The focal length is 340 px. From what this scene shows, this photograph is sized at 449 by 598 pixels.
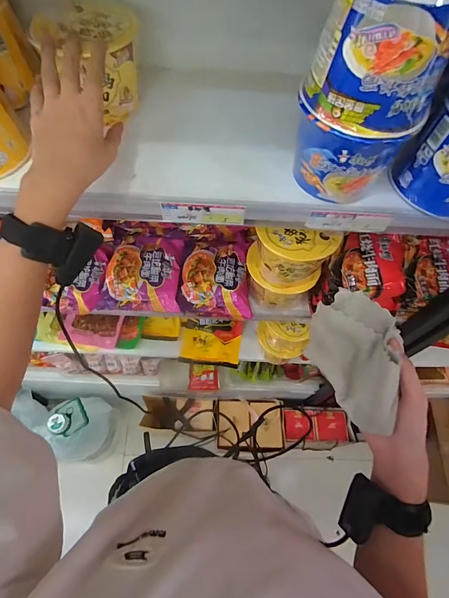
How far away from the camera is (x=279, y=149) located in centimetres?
48.3

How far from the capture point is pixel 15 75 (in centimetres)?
46.8

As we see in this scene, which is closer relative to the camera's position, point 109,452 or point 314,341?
point 314,341

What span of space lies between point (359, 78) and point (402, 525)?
0.462m

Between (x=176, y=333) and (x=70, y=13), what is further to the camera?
(x=176, y=333)

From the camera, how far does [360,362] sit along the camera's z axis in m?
0.401

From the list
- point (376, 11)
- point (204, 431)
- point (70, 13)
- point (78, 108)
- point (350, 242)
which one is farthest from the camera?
point (204, 431)

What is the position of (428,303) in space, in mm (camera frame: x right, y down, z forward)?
(367, 7, 626)

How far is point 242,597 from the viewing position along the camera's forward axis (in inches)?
9.13

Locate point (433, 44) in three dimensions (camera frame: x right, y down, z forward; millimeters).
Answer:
(169, -207, 276)

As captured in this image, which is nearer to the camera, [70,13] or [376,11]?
[376,11]

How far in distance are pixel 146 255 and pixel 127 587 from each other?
0.512m

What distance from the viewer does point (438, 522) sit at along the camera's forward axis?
68.08 inches

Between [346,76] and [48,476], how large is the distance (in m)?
0.453

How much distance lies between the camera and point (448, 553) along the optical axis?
169.9 cm

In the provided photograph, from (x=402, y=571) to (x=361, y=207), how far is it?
420mm

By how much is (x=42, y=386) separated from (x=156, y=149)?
109.0cm

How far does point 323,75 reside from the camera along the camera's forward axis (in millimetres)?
324

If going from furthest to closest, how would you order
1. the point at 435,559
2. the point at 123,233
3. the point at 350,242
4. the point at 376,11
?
1. the point at 435,559
2. the point at 123,233
3. the point at 350,242
4. the point at 376,11

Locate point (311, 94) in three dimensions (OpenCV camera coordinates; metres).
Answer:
(0.088, -0.209, 0.346)

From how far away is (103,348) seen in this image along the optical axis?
0.956m

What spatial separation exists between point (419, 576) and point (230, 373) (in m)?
0.786

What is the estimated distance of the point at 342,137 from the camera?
34.6cm
